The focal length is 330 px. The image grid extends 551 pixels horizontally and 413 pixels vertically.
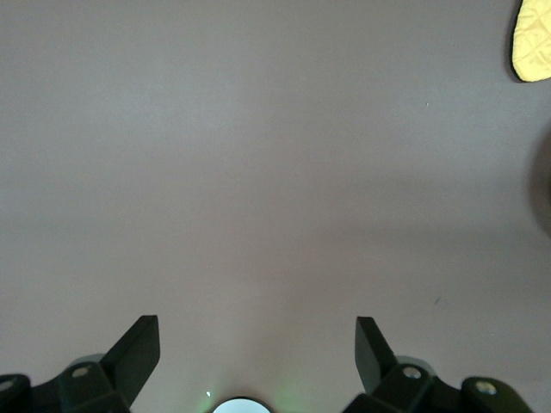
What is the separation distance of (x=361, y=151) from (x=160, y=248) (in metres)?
0.422

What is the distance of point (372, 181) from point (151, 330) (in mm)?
529

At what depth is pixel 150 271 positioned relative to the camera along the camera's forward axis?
0.661 metres

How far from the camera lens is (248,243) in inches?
25.28

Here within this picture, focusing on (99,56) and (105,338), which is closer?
(99,56)

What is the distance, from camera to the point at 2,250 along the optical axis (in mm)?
660

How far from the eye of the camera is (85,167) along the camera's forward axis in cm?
62.0

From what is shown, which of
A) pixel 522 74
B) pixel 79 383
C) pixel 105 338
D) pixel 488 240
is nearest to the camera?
pixel 79 383

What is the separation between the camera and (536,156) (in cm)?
59.5

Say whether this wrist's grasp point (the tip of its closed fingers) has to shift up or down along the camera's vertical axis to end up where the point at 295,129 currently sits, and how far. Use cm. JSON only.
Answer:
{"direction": "up", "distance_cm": 20.6}

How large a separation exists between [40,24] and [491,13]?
760 mm

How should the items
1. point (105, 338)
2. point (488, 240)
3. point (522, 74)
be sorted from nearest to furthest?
1. point (522, 74)
2. point (488, 240)
3. point (105, 338)

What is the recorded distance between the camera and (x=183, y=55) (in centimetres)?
57.3

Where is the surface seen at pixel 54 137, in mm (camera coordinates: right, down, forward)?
(-412, -135, 609)

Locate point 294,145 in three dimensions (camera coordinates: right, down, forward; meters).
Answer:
(0.030, -0.116, 0.599)

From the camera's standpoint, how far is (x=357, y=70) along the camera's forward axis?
570mm

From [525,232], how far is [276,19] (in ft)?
1.961

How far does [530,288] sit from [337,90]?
1.767 ft

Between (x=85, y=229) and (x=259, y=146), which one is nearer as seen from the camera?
(x=259, y=146)

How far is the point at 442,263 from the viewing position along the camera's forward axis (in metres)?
0.642

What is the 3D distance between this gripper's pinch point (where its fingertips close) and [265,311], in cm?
52.8

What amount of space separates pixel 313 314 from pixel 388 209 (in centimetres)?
25.5

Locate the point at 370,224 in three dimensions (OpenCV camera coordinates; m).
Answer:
(0.174, 0.028, 0.629)

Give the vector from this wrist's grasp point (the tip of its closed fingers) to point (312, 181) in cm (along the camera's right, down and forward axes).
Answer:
(7.2, -11.6, 44.8)

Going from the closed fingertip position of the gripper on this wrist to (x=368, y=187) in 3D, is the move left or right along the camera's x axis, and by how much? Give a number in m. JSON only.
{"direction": "right", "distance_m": 0.175}

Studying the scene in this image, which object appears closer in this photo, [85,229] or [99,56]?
[99,56]

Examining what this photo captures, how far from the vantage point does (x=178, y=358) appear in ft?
2.305
